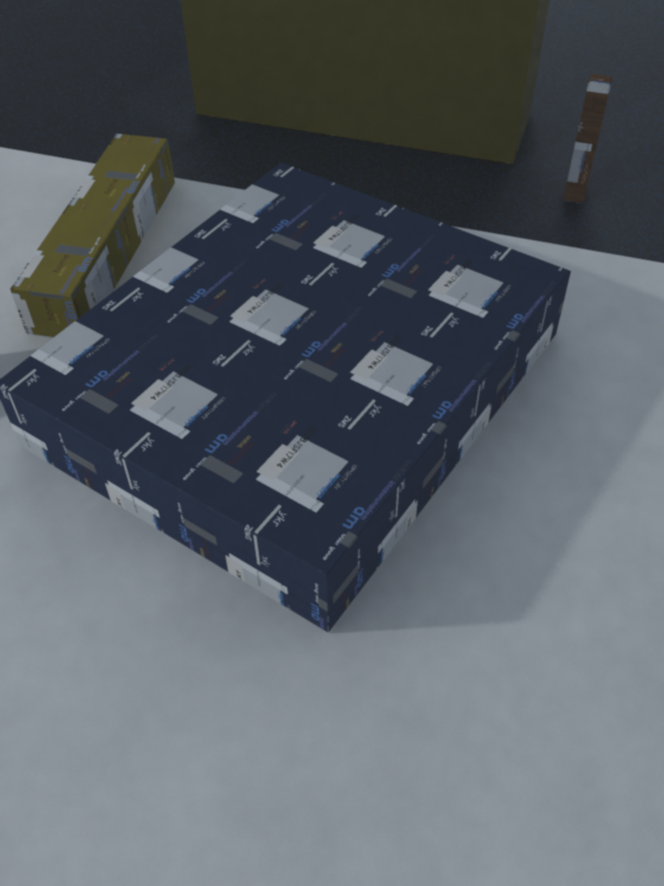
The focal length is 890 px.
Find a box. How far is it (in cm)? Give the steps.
Position in the image: (95, 235)
Edges: (62, 212), (131, 260)
Size in pixels = sqrt((131 - 62)**2 + (260 - 212)**2) = 84 px
True size ~ 5.7 cm
Depth = focal length * true size / size in pixels = 890 * 5.7 / 84 = 60.4 cm
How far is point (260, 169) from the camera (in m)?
2.23
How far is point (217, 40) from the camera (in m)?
2.22
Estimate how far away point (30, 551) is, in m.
0.48
